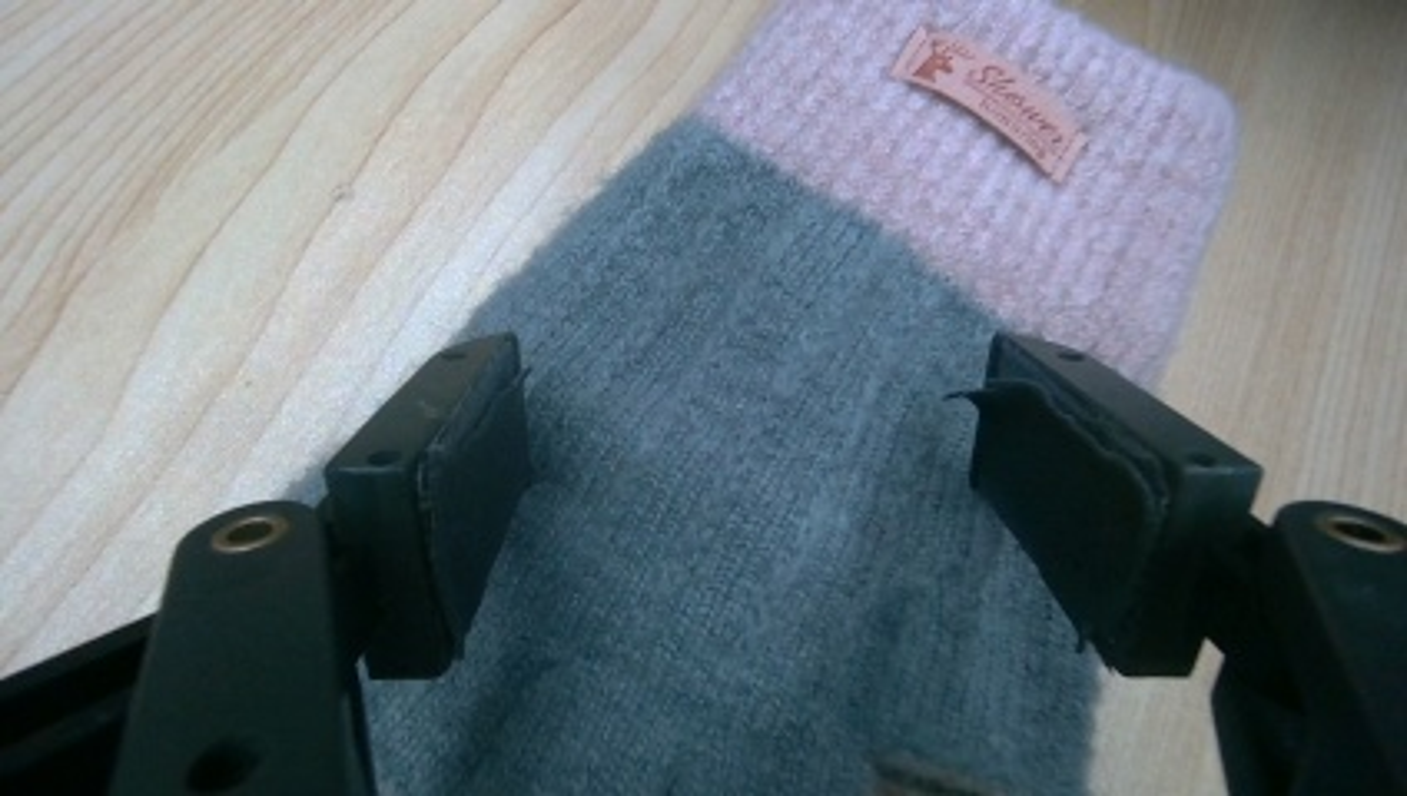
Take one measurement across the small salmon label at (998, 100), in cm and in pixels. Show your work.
True size ≈ 3.1 cm
Opposite edges: (910, 43), (1077, 151)
Size in the image = sqrt((1077 - 910)^2 + (151 - 43)^2) = 199 px
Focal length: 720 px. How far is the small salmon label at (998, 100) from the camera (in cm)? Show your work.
Distance from the camera = focal length * true size / size in the image = 720 * 3.1 / 199 = 11.2 cm
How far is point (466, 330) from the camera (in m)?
0.129
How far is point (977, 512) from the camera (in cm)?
9.6
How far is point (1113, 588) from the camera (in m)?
0.072
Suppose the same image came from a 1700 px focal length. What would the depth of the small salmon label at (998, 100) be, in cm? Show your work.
Distance from the camera = focal length * true size / size in the image = 1700 * 3.1 / 199 = 26.5 cm
